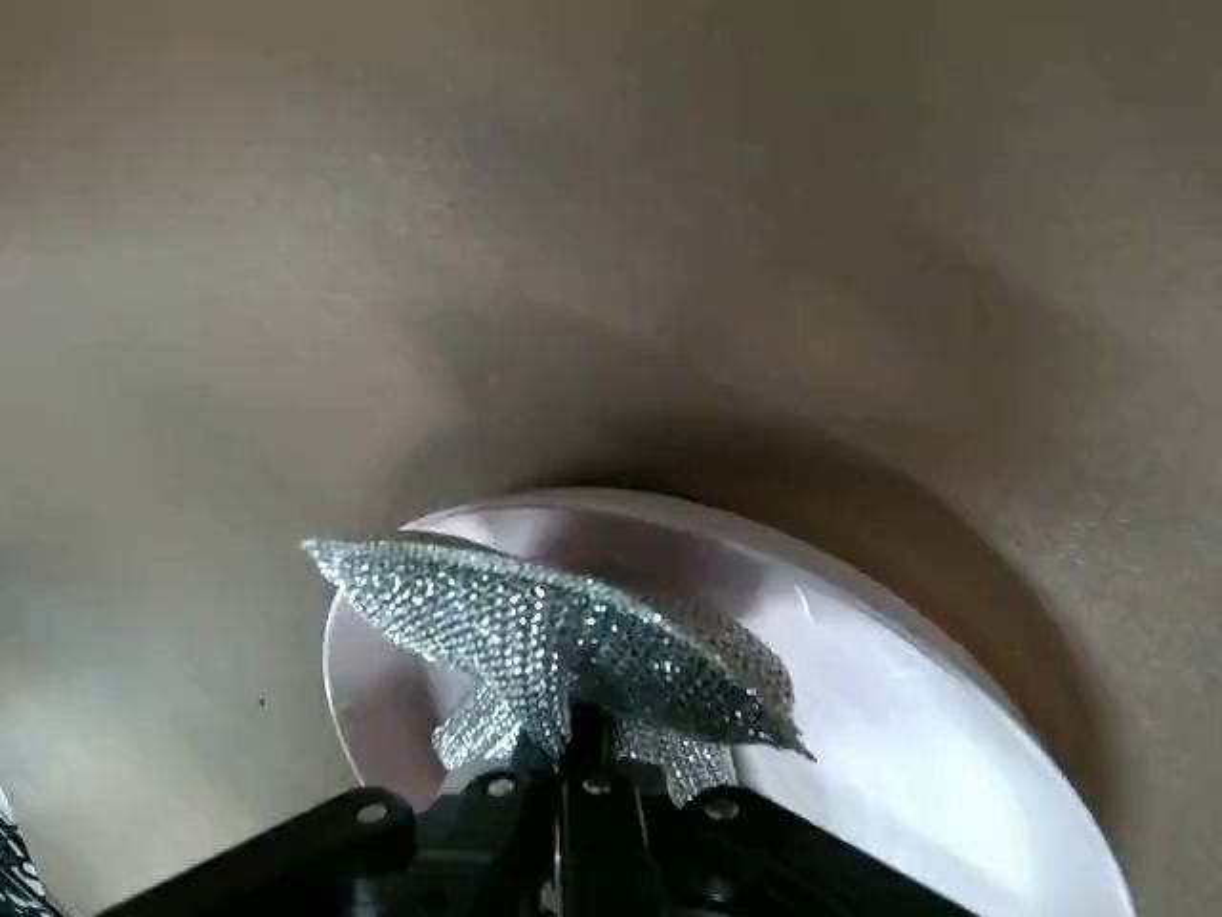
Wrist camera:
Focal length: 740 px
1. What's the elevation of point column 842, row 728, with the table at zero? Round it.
Approximately 0 cm
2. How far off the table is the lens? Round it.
Approximately 12 cm
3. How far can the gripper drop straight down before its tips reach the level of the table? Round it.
Approximately 2 cm
